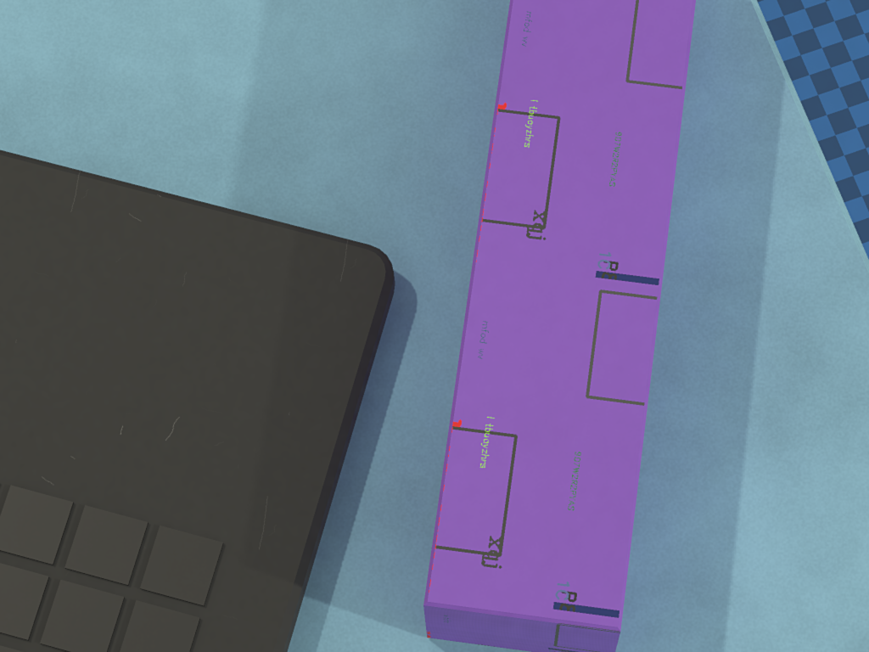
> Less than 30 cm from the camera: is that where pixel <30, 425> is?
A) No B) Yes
A) No
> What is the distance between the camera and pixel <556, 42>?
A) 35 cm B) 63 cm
B) 63 cm
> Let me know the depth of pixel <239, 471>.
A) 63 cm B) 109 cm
A) 63 cm
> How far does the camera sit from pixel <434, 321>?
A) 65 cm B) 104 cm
A) 65 cm
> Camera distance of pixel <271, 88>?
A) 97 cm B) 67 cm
B) 67 cm
